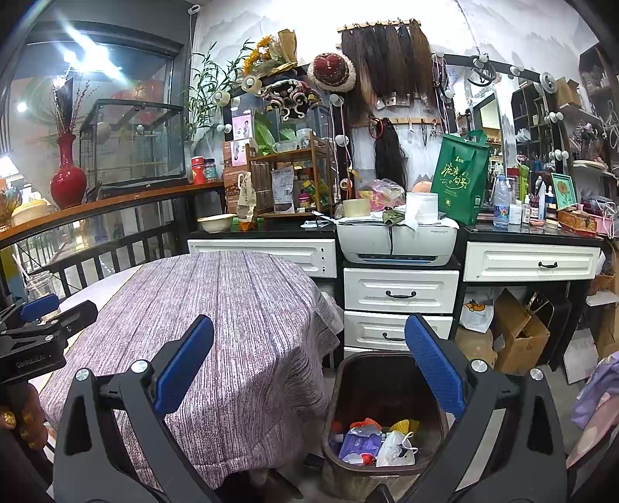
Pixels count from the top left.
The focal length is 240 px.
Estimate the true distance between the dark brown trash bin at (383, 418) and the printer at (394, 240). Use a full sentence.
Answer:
The real-world distance between the dark brown trash bin at (383, 418) and the printer at (394, 240) is approximately 21.7 in.
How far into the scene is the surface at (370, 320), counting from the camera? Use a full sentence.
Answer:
The surface at (370, 320) has a depth from the camera of 34.5 in.
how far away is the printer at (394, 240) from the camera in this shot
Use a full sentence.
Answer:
The camera is separated from the printer at (394, 240) by 28.7 in.
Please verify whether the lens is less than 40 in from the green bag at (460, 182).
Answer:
Yes
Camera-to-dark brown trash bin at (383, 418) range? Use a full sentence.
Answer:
From where the picture was taken, the dark brown trash bin at (383, 418) is about 21.1 in away.
